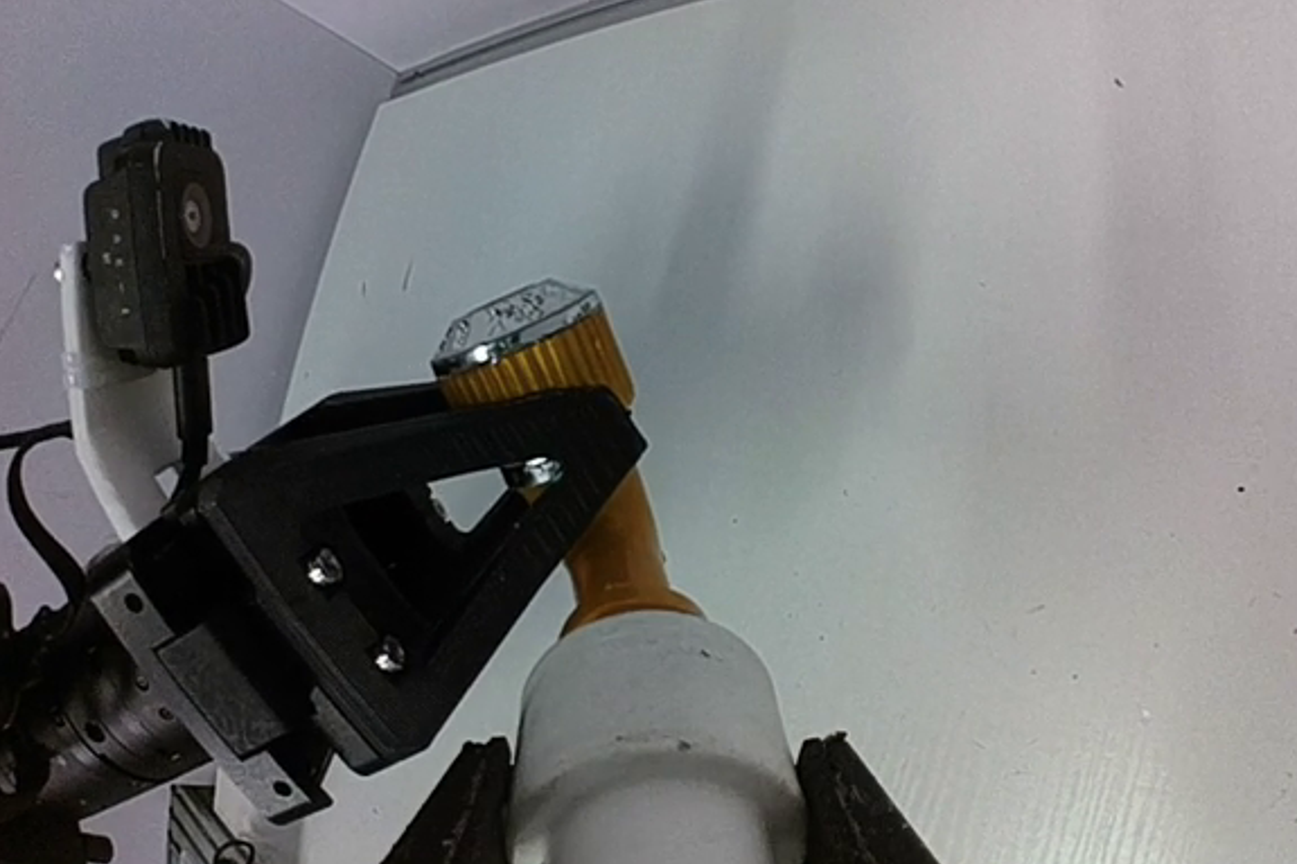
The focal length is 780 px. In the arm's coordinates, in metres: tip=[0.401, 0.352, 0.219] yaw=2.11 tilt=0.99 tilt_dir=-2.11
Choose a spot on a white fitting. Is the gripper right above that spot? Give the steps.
White fitting: at (655, 788)
Where the gripper would land: (669, 777)
Gap right in the image ≈ 0.010 m
Gap up in the image ≈ 0.002 m
Image right, in the arm's axes = (cos(yaw), sin(yaw)) = (cos(2.11), sin(2.11)) = (-0.513, 0.858)
Image up, in the arm's axes = (-sin(yaw), cos(yaw)) = (-0.858, -0.513)
Move = gap right × image right + gap up × image up = 0.010 × (-0.513, 0.858) + 0.002 × (-0.858, -0.513) = (-0.007, 0.008) m
New position = tip + move = (0.401, 0.352) + (-0.007, 0.008) = (0.394, 0.360) m
Length of the move = √((-0.007)² + 0.008²) = 0.011 m
Lined up (within 0.02 m)? 0.011 < 0.02, so yes
